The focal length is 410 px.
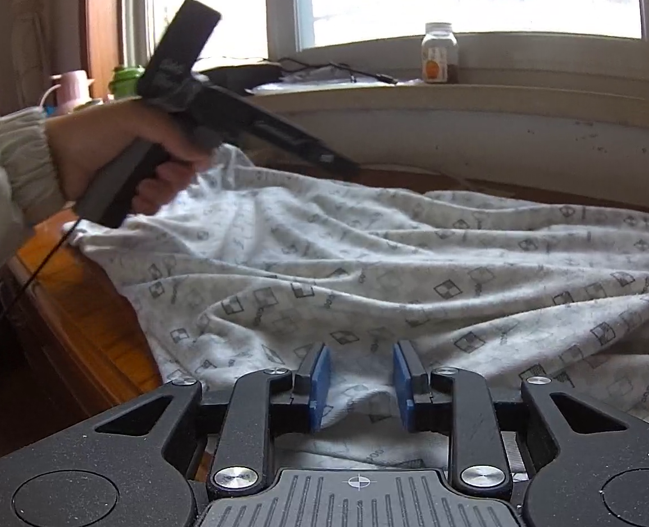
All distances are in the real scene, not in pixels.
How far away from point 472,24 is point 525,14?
0.082 meters

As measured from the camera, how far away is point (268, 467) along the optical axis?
63mm

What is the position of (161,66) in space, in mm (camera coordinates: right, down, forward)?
(-109, -128, 237)

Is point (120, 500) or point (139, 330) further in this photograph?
point (139, 330)

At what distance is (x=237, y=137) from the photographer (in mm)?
271

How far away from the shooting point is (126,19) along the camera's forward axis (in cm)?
100.3

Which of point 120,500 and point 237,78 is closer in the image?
point 120,500

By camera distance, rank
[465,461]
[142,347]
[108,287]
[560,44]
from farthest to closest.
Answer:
[560,44], [108,287], [142,347], [465,461]

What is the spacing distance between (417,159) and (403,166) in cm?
2.0

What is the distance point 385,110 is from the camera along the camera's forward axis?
0.484 m

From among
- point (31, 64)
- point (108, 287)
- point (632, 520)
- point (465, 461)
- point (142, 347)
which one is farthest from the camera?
point (31, 64)

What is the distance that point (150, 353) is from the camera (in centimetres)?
20.9

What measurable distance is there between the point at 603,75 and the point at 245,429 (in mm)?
561

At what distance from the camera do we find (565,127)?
0.349 meters

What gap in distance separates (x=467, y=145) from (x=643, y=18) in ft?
1.009

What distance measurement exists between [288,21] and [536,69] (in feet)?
1.450

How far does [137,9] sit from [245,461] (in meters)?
1.347

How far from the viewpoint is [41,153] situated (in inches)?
9.45

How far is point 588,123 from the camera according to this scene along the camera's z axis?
329 millimetres

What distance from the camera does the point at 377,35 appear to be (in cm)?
59.9

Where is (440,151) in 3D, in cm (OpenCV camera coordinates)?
(13.9, -13.6, 47.7)

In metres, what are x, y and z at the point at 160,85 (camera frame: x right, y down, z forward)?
(-0.109, -0.116, 0.241)

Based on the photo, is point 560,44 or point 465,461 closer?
point 465,461
